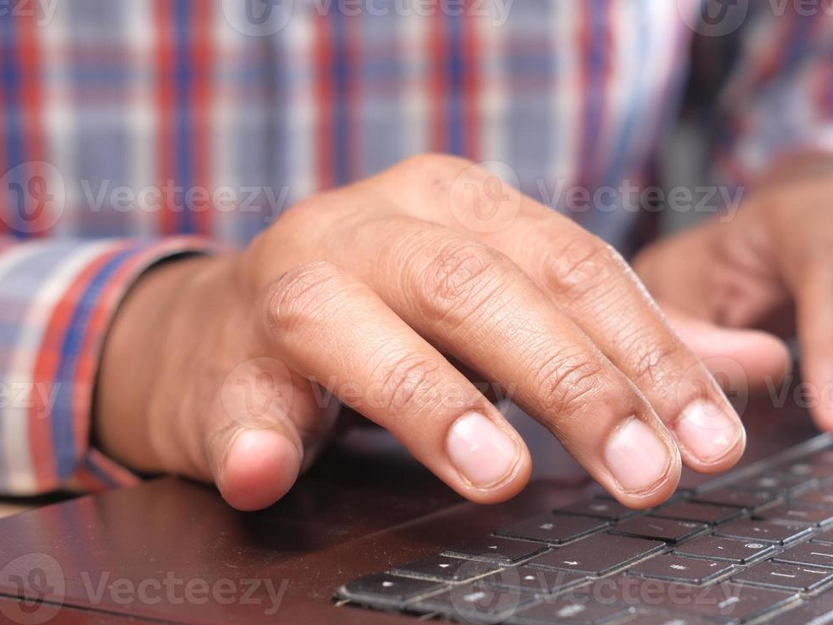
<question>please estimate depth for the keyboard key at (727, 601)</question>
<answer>It's about 11.9 inches away.</answer>
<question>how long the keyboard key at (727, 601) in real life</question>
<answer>Estimated 0.9 inches.</answer>
